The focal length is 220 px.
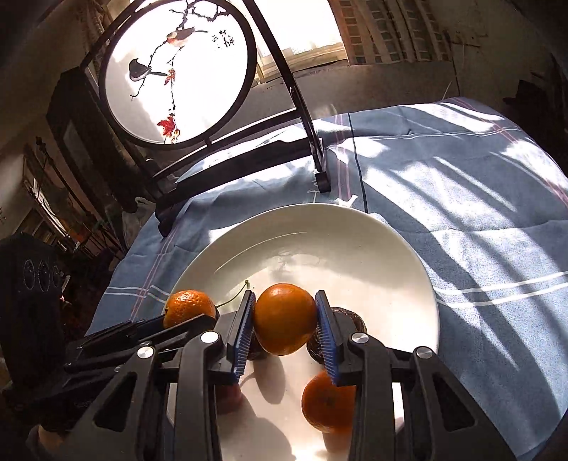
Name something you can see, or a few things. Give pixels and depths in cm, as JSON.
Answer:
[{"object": "black stand", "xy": [178, 70], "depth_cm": 24.0}, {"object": "blue striped tablecloth", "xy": [462, 212], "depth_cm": 18.4}, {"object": "smooth orange", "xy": [284, 317], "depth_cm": 10.2}]

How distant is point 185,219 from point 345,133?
1.191 feet

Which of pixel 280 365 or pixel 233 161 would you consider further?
pixel 233 161

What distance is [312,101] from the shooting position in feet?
2.79

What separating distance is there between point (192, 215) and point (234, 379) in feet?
1.25

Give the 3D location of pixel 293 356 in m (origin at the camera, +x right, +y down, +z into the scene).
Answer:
(0.006, 0.093, 0.159)

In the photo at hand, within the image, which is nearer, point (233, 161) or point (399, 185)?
point (399, 185)

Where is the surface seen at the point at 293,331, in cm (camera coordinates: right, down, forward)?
(0.4, 4.5, 10.2)

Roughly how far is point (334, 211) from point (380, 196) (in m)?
0.09

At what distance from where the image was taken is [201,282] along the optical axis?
24.2 centimetres

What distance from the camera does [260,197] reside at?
36.3 cm

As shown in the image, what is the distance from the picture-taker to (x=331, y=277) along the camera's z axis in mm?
195

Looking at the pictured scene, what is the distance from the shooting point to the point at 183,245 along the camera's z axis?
0.33 m

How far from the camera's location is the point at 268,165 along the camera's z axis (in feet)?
1.19

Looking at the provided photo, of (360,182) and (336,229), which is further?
(360,182)

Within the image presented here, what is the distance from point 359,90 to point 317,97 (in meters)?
0.20

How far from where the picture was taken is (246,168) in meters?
0.37

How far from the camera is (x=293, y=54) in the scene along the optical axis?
0.70m
